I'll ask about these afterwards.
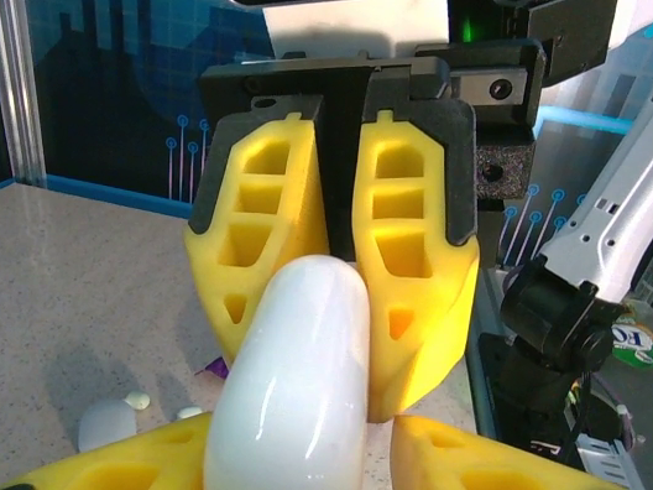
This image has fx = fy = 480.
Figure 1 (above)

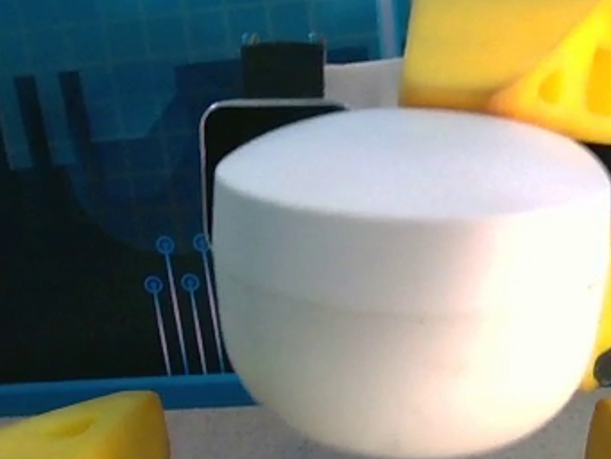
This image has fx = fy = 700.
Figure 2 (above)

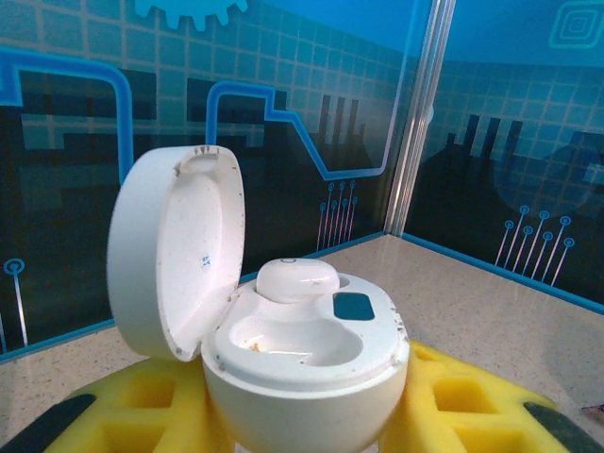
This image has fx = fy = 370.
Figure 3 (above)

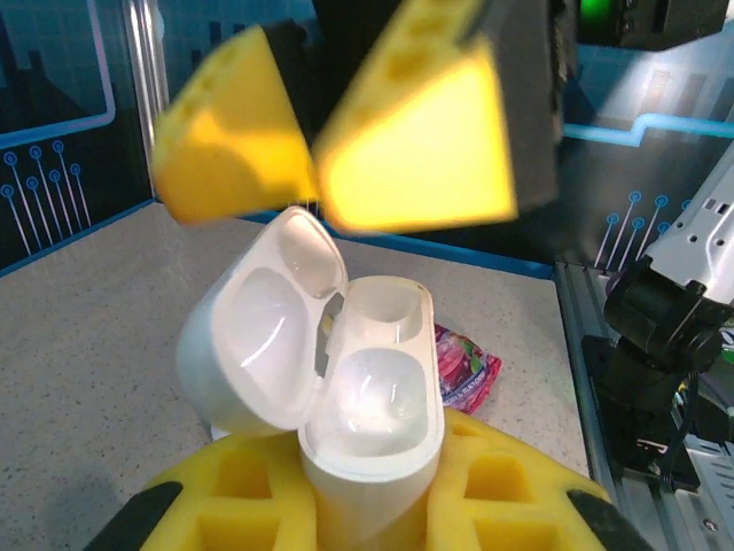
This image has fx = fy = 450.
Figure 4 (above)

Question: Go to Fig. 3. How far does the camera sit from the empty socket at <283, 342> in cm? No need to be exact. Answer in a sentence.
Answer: The empty socket at <283, 342> sits about 7 cm away.

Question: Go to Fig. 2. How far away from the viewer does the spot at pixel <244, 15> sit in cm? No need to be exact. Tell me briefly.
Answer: Approximately 60 cm.

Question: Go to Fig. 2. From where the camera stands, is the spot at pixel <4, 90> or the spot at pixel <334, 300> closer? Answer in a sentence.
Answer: It looks like the spot at pixel <334, 300> is nearer.

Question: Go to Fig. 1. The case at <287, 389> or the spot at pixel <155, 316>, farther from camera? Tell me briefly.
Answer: The spot at pixel <155, 316>.

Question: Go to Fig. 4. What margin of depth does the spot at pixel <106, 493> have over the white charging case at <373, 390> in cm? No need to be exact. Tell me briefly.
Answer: By about 26 cm.

